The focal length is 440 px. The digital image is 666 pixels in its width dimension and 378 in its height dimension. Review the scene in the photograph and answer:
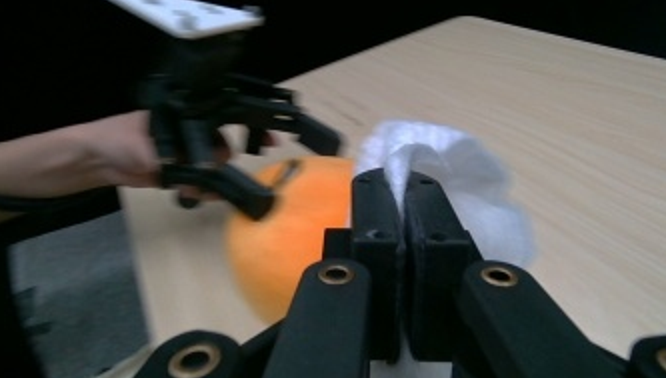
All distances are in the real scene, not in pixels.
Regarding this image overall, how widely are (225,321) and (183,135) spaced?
0.433ft

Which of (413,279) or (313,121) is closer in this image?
(413,279)

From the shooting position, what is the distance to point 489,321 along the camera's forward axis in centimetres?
6.2

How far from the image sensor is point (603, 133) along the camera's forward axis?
0.395 m

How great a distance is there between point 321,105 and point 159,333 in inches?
13.31

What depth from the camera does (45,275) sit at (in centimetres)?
148.6

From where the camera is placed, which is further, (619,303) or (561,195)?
(561,195)

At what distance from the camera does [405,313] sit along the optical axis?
84 mm

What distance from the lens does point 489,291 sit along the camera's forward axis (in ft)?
0.219

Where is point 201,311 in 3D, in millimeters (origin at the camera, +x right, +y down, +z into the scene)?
(-96, 88, 322)

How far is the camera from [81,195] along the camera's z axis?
1.189 feet

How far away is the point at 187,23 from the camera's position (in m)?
0.249

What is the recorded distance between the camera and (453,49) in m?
0.623

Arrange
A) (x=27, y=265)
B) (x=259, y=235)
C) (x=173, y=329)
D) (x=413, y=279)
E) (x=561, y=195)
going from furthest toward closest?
1. (x=27, y=265)
2. (x=561, y=195)
3. (x=173, y=329)
4. (x=259, y=235)
5. (x=413, y=279)

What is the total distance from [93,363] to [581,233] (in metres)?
1.253

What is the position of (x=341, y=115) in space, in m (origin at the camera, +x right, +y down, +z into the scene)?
(0.010, -0.090, 0.525)

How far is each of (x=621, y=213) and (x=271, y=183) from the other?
25.7 cm
